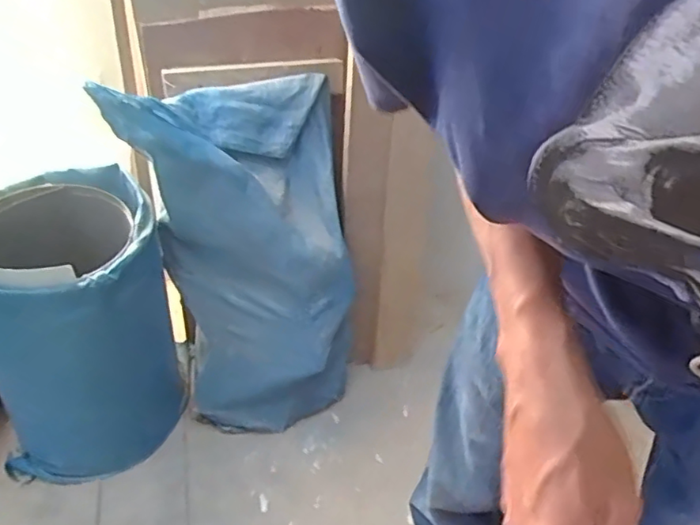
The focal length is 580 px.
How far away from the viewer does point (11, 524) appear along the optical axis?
101.6cm

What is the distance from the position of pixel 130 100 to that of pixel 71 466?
2.359 ft

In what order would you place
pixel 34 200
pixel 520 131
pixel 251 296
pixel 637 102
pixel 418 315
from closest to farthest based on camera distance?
1. pixel 637 102
2. pixel 520 131
3. pixel 34 200
4. pixel 251 296
5. pixel 418 315

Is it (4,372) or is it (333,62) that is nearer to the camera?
(4,372)

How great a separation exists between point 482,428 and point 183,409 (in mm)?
860

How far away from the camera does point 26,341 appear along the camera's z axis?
978 mm

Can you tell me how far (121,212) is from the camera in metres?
1.042

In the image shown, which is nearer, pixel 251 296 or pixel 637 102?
pixel 637 102

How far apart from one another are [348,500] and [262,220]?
1.954 ft

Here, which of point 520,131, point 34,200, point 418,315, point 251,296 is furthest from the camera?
point 418,315

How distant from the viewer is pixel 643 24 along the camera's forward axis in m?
0.178

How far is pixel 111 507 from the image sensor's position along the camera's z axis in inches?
41.40

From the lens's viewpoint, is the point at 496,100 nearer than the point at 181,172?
Yes

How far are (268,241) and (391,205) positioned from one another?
0.948ft

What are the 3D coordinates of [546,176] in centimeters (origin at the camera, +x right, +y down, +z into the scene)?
(7.8, -3.4, 24.0)

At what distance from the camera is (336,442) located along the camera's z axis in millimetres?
1288

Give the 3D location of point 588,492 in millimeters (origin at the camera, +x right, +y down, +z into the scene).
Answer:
(117, 114, 296)

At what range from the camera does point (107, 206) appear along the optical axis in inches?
39.66

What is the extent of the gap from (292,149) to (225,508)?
70.4 cm

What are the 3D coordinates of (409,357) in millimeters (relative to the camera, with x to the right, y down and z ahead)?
(144, 234, 1449)

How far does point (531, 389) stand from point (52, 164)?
4.073ft

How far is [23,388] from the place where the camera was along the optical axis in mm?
1002

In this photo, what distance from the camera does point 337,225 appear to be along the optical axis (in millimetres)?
1169
